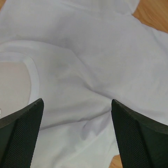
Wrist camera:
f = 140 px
Checking point (x=10, y=126) against the ribbed crew collar at (x=33, y=73), the one with less depth is point (x=10, y=126).
The picture puts point (x=88, y=52) at a depth of 24.4 centimeters.
The picture puts point (x=155, y=135) at a depth of 6.7 centimeters.
The camera sees point (x=140, y=17) at a depth of 25.5 centimeters.
